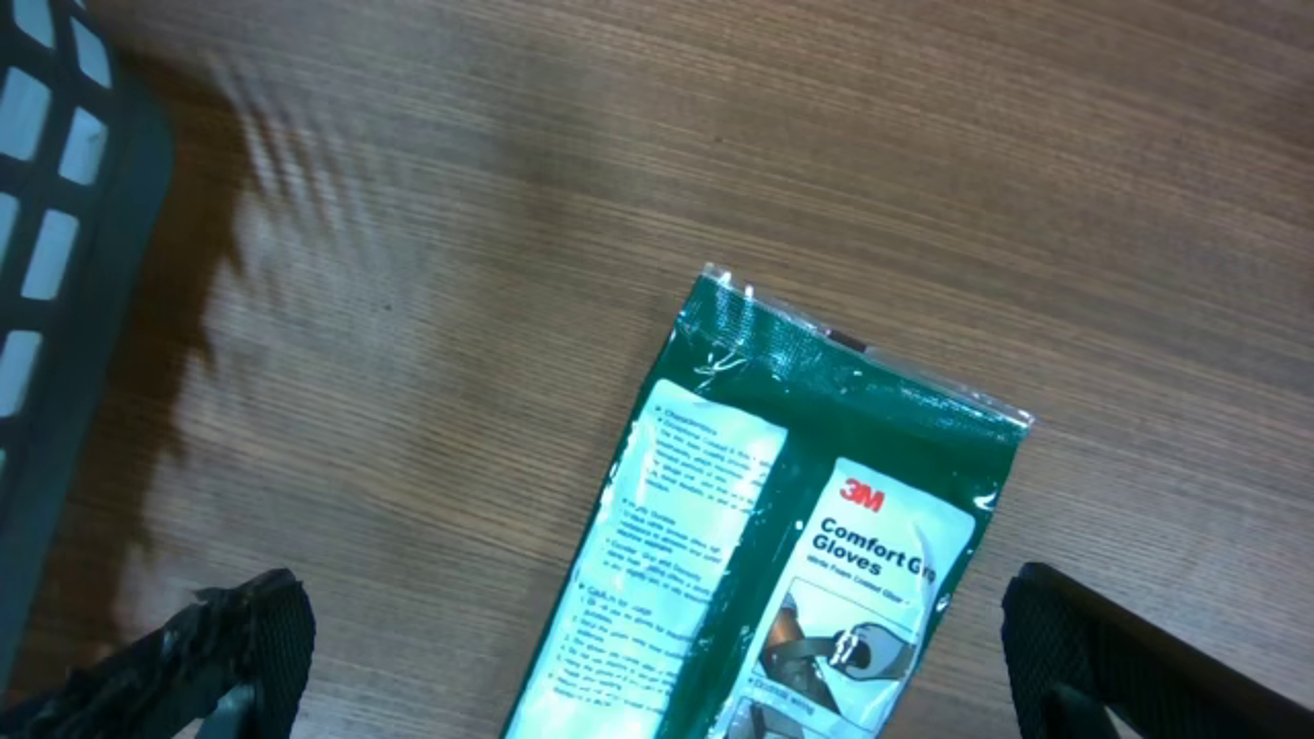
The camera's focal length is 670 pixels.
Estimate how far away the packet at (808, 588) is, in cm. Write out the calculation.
Real size ~ 13.2 cm
Edges: (600, 497), (929, 641)
Size in the image = sqrt((929 - 600)**2 + (641 - 497)**2) = 359 px
Depth = focal length * real size / size in the image = 670 * 13.2 / 359 = 24.6 cm
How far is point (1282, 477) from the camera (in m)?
0.265
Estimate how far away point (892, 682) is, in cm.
24.1
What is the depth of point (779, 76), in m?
0.263
